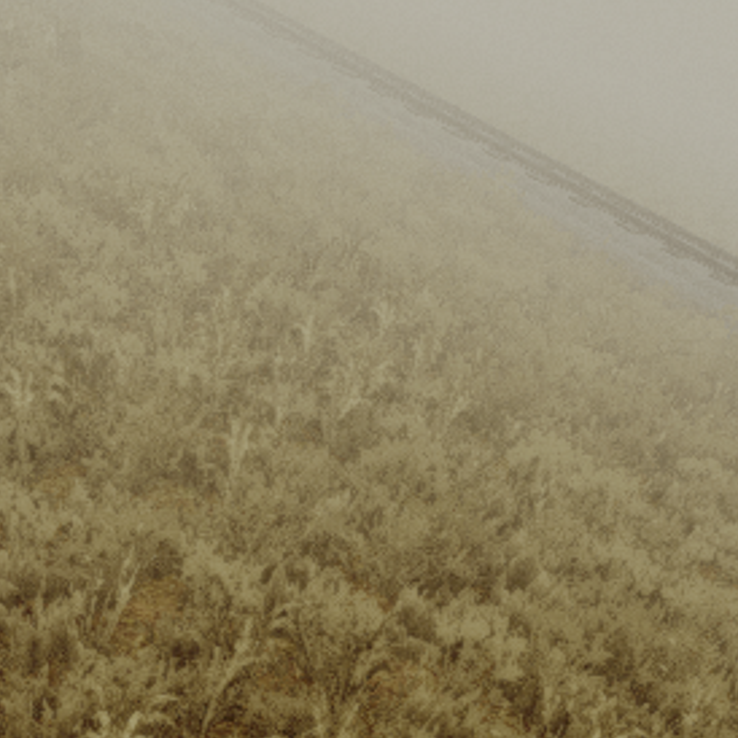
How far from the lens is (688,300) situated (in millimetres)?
14193

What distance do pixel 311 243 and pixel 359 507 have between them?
529cm

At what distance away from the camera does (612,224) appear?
16.4 metres

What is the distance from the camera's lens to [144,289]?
321 inches

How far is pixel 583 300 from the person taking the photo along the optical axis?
1222 centimetres

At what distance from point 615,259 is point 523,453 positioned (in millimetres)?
8992

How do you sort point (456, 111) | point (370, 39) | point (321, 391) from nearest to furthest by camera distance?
point (321, 391), point (456, 111), point (370, 39)

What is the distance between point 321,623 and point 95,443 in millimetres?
1849

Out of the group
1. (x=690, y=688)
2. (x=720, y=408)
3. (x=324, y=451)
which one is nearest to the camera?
(x=690, y=688)

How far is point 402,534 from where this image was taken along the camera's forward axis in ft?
17.3

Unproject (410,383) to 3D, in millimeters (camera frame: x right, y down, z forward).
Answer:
(413, 165, 7933)

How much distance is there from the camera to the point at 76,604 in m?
4.41

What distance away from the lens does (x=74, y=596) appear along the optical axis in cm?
435

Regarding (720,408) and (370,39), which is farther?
(370,39)

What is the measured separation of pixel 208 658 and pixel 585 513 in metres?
3.78

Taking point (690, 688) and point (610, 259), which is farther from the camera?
point (610, 259)

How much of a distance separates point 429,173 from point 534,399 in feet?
26.1

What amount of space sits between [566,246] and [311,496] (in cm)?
1033

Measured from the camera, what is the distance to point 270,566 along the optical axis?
530 cm

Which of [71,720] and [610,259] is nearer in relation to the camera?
[71,720]
